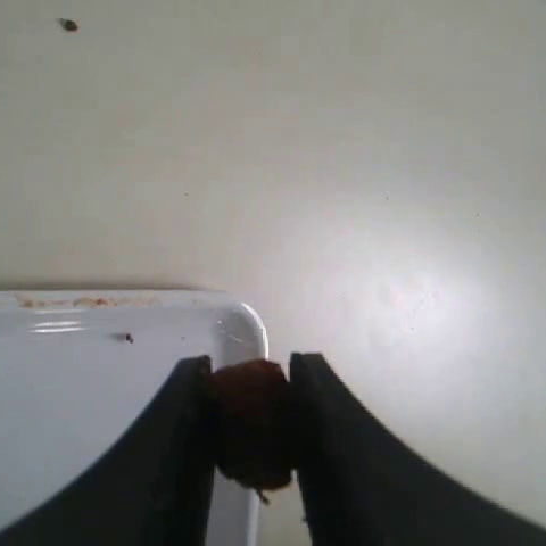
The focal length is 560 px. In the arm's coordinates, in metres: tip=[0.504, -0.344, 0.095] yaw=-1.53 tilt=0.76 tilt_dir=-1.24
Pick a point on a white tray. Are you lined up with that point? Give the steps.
White tray: at (10, 389)
Going straight down, the gripper lands at: (250, 396)
Error right in the image: about -0.013 m
Error up in the image: about -0.028 m
Image right, in the arm's axes = (cos(yaw), sin(yaw)) = (cos(-1.53), sin(-1.53)) = (0.041, -0.999)
Image up, in the arm's axes = (-sin(yaw), cos(yaw)) = (0.999, 0.041)
Move = error right * image right + error up * image up = -0.013 * (0.041, -0.999) + (-0.028) * (0.999, 0.041) = (-0.029, 0.012) m
Goal = tip + move = (0.504, -0.344) + (-0.029, 0.012) = (0.475, -0.332) m
Length of the move = sqrt((-0.029)^2 + 0.012^2) = 0.031 m
Lined up (within 0.02 m)? 0.031 >= 0.02, so no
